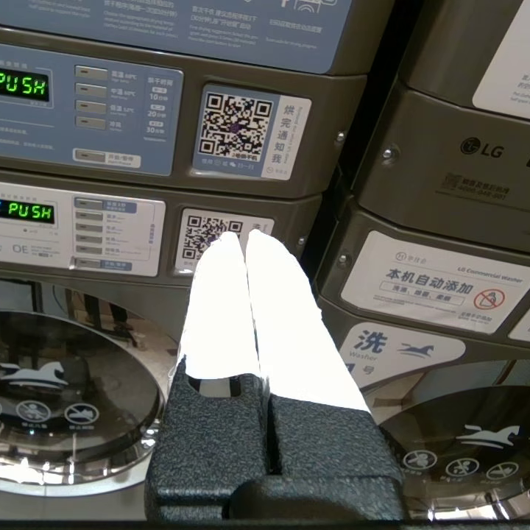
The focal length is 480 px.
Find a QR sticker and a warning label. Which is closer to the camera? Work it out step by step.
QR sticker: pixel (236, 116), depth ≈ 44.2 cm
Warning label: pixel (417, 282), depth ≈ 54.8 cm
Compare the depths: 44.2 < 54.8
Closer to the camera: QR sticker
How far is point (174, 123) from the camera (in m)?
0.44
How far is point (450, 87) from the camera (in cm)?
41.6
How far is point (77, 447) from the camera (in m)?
0.83
